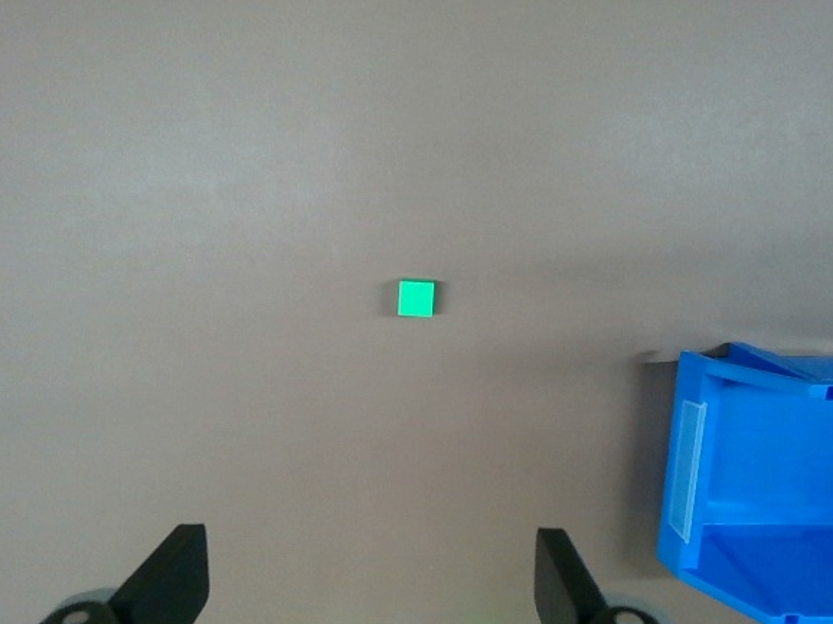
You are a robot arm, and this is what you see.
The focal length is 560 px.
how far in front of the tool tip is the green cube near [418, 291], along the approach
About 41.5 cm.

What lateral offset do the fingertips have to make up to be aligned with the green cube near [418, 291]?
Maybe 2.0 cm right.

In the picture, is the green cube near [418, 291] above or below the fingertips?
The green cube near [418, 291] appears above the fingertips in the picture.

